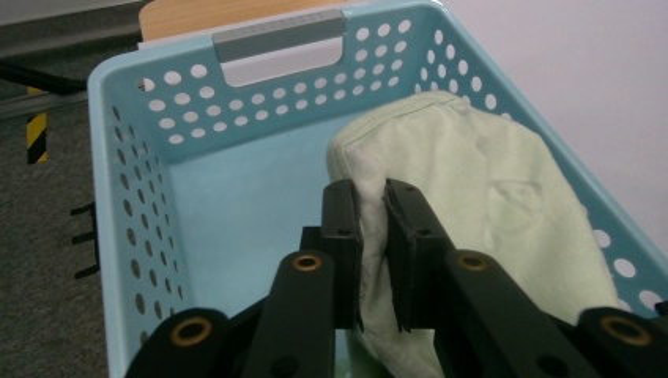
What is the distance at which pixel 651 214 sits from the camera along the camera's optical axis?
24.6 centimetres

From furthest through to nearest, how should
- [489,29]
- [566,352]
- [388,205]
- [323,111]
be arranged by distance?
[489,29] > [323,111] > [388,205] > [566,352]

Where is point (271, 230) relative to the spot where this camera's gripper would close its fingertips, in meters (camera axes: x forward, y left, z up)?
(0.110, 0.050, -0.020)

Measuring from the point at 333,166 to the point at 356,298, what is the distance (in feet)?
0.183

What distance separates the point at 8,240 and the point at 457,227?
1105 mm

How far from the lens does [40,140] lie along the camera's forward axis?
95.9 centimetres

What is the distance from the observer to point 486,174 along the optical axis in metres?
0.107

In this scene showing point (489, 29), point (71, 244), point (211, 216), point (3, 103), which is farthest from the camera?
point (3, 103)

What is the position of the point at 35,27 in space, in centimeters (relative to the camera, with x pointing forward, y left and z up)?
(109.5, 96.2, 52.1)

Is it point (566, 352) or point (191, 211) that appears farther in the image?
point (191, 211)

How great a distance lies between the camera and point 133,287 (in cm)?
13.3

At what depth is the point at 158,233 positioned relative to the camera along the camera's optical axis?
0.604ft

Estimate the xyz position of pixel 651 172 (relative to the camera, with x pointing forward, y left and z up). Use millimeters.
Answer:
(264, -246, 13)

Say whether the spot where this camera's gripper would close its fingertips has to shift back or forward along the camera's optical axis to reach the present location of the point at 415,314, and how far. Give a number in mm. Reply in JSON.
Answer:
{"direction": "back", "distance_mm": 36}

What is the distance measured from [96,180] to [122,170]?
17mm

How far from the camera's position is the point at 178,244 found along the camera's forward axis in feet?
0.678

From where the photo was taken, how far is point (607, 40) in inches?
13.31

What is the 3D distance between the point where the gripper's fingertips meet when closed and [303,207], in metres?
0.124

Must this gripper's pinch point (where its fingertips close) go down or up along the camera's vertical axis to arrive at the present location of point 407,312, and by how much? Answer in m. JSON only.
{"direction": "down", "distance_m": 0.021}

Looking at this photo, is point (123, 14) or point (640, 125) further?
point (123, 14)

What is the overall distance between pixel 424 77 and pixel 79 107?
44.98 inches

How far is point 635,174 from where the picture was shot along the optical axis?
0.262m

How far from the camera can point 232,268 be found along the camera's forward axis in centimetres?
20.9

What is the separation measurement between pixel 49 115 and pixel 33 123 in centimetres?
4.6

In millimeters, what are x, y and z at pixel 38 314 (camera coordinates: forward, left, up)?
(747, 651, -275)

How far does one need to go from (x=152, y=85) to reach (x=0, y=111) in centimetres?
117.7
